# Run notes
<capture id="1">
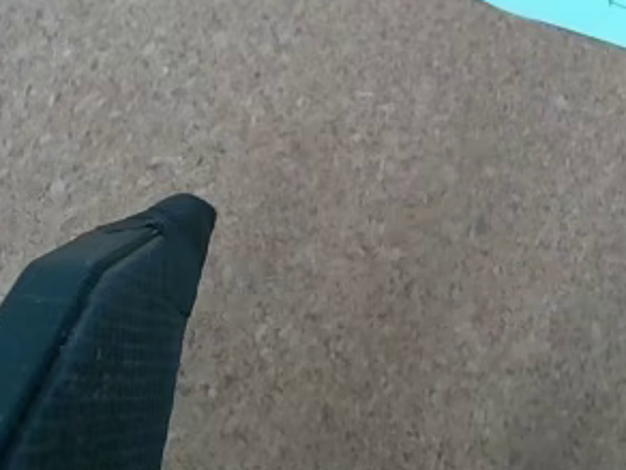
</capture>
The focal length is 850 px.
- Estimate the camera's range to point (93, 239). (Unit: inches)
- 3.5 inches, roughly.
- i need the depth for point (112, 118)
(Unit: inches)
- About 8.0 inches.
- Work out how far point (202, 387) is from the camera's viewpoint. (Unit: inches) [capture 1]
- 6.7 inches from the camera.
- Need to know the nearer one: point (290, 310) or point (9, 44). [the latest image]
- Point (290, 310) is closer to the camera.
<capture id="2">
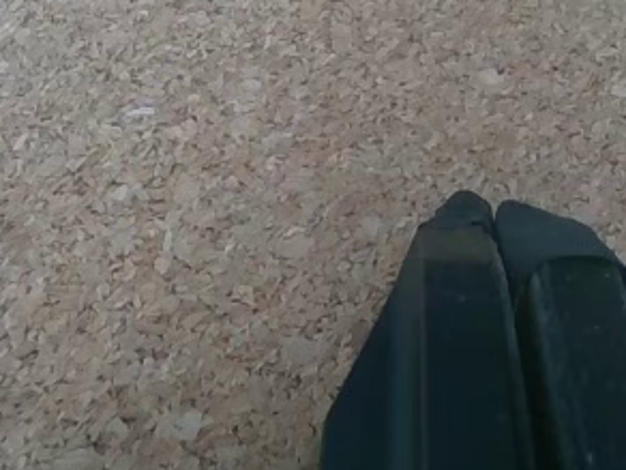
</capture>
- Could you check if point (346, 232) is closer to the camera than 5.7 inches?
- yes
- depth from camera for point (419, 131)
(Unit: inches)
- 4.5 inches.
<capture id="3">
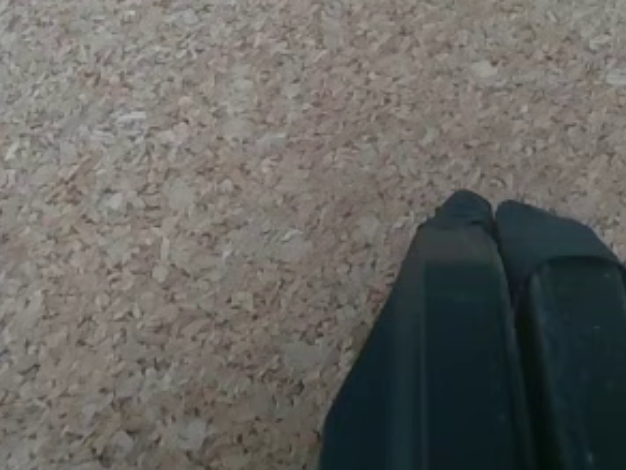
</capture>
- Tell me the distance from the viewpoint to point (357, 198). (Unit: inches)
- It's about 4.4 inches away.
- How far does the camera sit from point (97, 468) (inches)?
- Looks like 3.9 inches.
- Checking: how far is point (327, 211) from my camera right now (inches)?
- About 4.3 inches from the camera.
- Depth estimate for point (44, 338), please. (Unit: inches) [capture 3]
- Roughly 4.2 inches.
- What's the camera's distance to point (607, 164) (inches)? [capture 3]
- Around 4.3 inches.
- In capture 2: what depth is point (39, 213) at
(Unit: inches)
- I'd say 4.5 inches.
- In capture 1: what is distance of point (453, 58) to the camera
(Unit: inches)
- Maybe 8.4 inches.
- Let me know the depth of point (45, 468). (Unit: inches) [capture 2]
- Somewhere near 3.8 inches.
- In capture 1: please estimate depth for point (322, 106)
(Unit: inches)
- About 8.1 inches.
